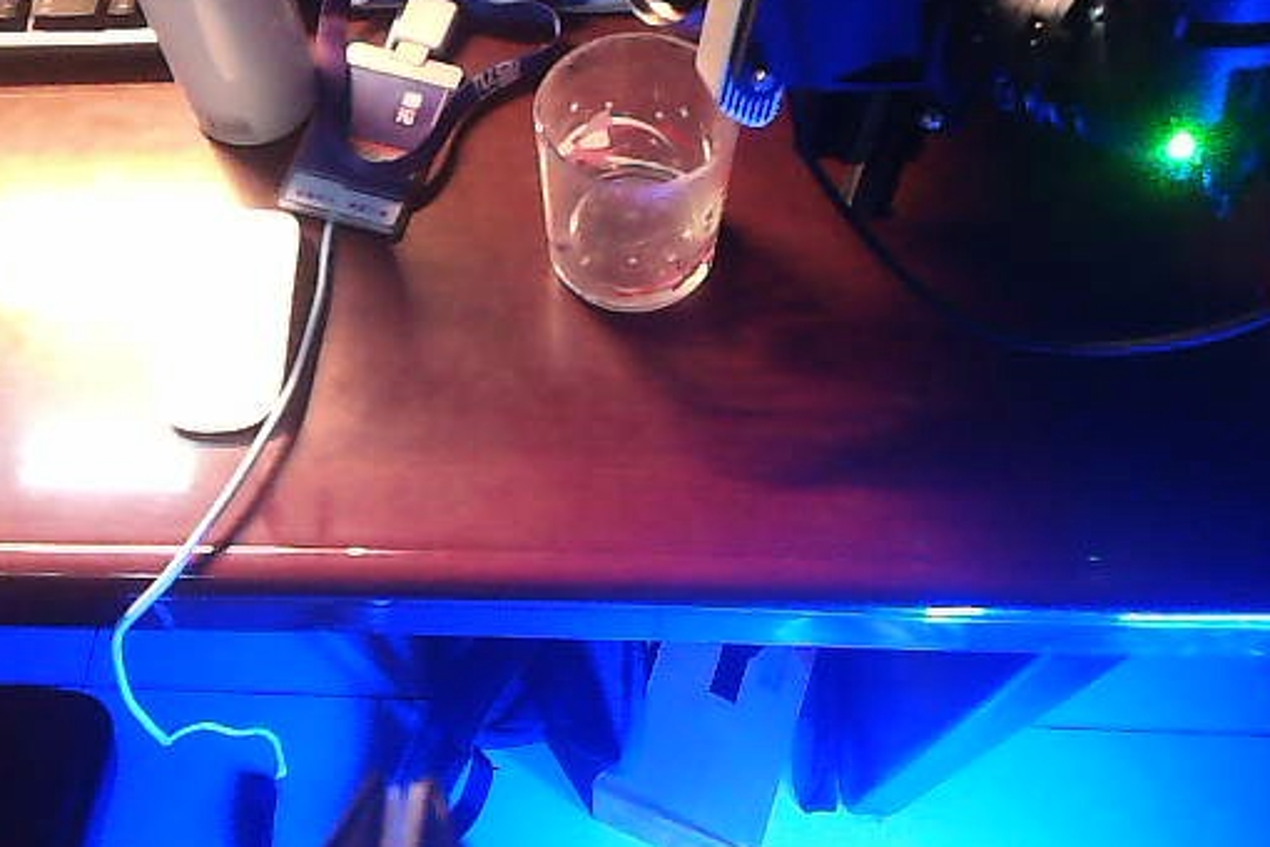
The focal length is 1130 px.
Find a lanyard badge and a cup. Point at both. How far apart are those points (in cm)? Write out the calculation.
Lanyard badge: pixel (389, 103), depth ≈ 55.3 cm
Cup: pixel (633, 135), depth ≈ 47.8 cm
Gap in the image plane ≈ 11.5 cm
Depth gap = 55.3 − 47.8 = 7.5 cm
Straight-line distance = √(gap in the image plane² + depth gap²) = √(11.5² + 7.5²) = 13.7 cm
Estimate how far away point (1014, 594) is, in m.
0.423
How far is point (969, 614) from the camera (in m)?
0.424
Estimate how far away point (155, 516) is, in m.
0.460
